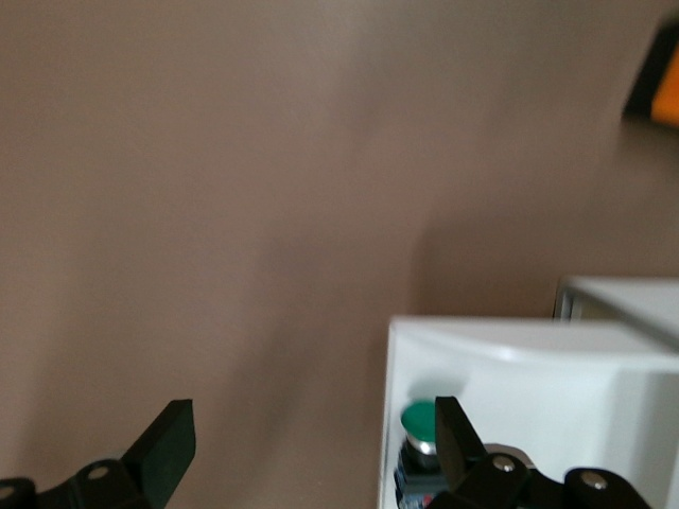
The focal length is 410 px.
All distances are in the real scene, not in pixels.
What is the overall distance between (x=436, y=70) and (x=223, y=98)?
0.530 ft

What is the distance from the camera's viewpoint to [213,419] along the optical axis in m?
0.378

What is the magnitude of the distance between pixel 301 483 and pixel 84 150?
352 millimetres

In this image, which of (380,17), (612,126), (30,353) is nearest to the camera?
(380,17)

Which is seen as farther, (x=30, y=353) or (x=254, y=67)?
(x=30, y=353)

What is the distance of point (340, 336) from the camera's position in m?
0.362

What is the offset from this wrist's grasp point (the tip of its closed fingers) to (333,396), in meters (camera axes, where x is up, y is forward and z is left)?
(-0.069, 0.212, -0.003)

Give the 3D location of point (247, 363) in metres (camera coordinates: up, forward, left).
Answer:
(-0.096, 0.366, 0.084)

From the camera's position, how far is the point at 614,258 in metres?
0.343

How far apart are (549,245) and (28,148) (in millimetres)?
425

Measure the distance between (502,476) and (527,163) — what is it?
27.9cm

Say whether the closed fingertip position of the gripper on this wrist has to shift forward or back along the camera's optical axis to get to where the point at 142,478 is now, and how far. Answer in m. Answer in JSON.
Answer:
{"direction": "back", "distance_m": 0.051}

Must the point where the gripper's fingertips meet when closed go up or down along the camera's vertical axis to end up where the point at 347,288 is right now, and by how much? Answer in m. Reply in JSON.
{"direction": "up", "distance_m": 0.032}

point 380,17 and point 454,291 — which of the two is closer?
point 380,17

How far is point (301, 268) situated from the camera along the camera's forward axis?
34.5 centimetres

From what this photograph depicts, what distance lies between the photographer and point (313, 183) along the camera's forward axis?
0.327 metres

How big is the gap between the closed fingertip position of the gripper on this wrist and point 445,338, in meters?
0.109

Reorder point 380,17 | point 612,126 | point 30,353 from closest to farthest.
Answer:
point 380,17 → point 612,126 → point 30,353

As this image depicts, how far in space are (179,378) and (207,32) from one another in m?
0.286

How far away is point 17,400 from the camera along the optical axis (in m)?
0.372

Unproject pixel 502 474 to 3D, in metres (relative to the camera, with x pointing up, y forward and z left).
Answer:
(-0.053, 0.099, -0.039)

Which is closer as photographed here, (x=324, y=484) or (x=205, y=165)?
(x=205, y=165)

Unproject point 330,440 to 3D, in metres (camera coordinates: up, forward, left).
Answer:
(-0.174, 0.385, 0.011)

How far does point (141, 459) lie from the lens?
11.3 cm

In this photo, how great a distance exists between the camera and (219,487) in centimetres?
39.6

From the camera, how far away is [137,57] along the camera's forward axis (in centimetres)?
30.1

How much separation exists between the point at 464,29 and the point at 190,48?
0.201 metres
